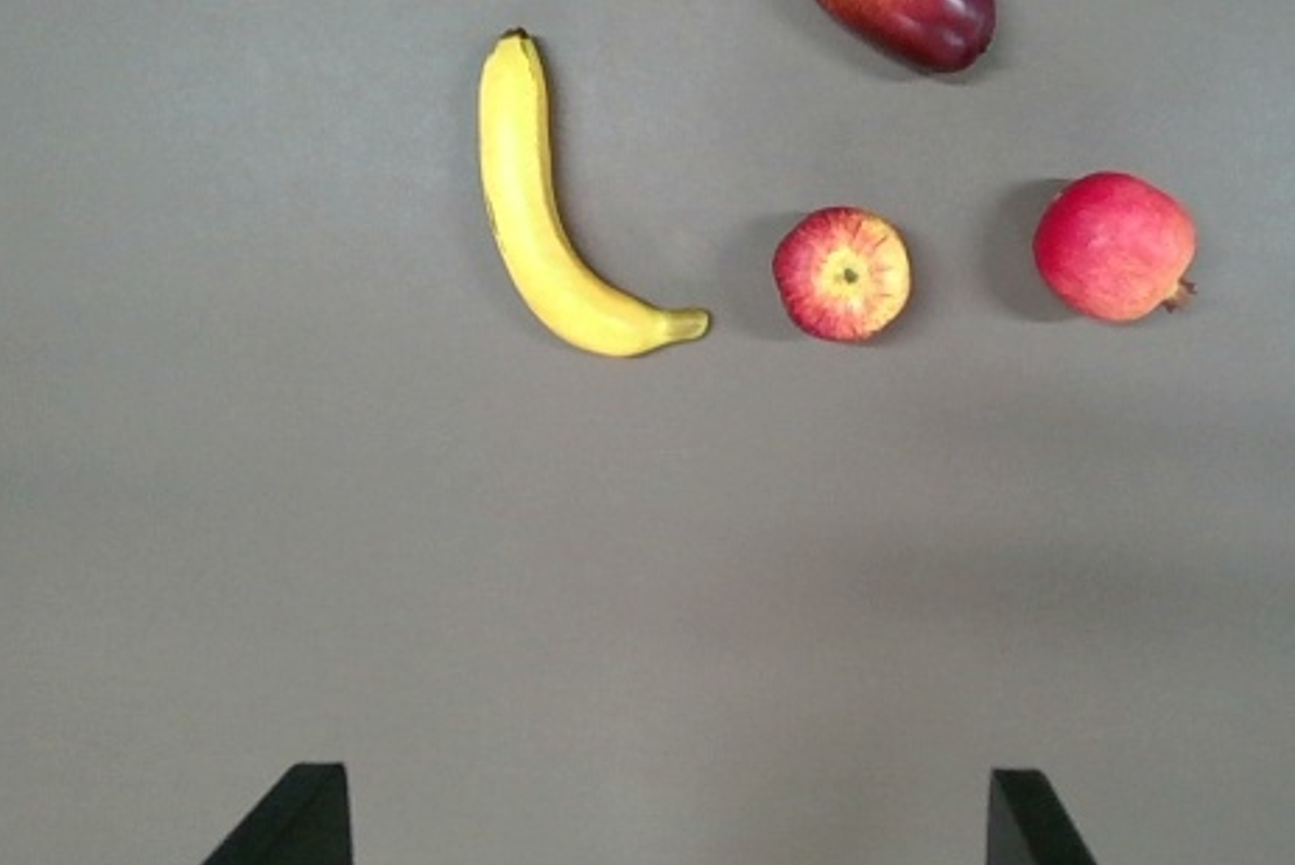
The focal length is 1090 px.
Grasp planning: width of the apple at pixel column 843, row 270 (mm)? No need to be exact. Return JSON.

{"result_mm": 69}

